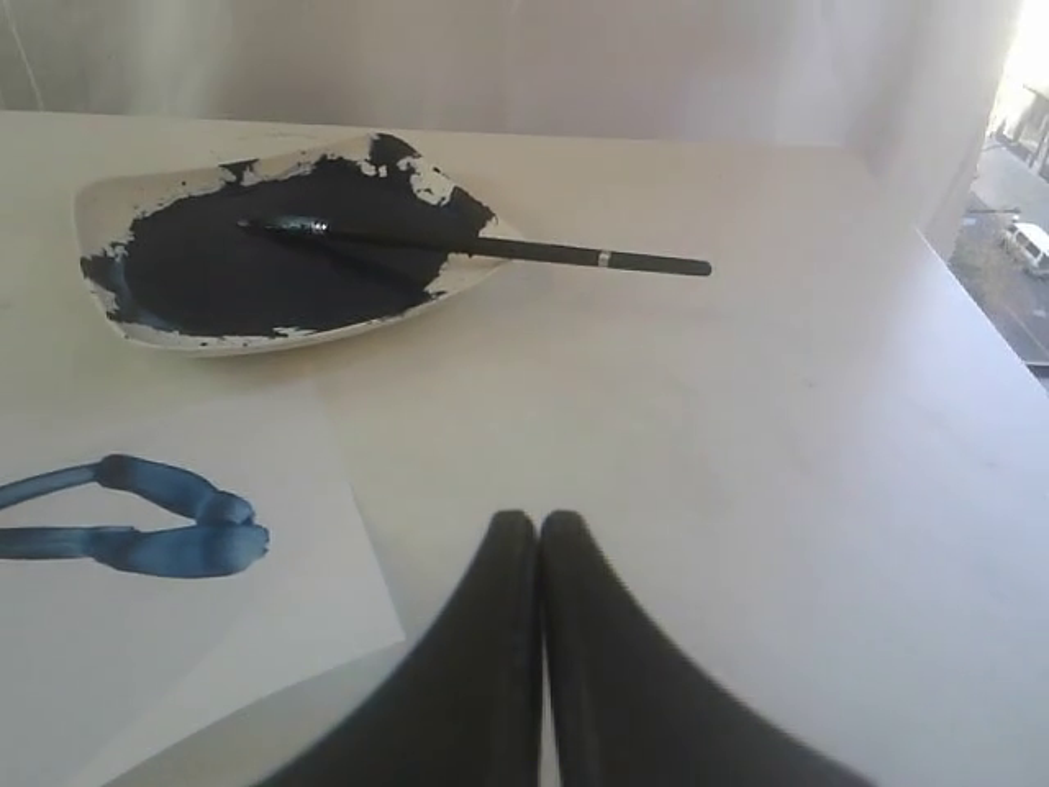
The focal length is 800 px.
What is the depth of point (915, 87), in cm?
75.6
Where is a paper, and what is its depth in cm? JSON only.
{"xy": [133, 648], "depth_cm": 29.0}
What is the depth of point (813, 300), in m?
0.509
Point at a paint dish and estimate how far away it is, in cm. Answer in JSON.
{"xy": [187, 282], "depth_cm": 48.6}
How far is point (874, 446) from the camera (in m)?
0.396
